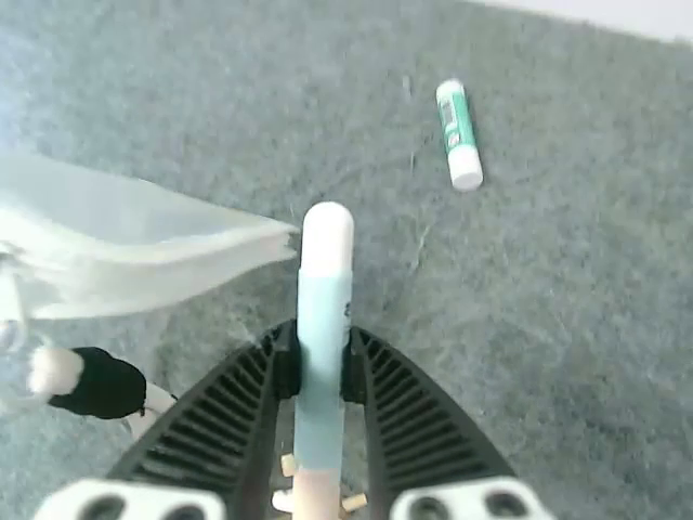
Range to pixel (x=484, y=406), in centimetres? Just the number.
28.3

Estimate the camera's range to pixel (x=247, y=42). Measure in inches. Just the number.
19.5

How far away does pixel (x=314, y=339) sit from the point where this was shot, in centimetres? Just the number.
12.6

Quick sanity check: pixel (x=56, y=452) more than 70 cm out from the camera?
no

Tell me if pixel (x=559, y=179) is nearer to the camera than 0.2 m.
no

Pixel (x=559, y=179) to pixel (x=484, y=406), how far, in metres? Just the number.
0.197

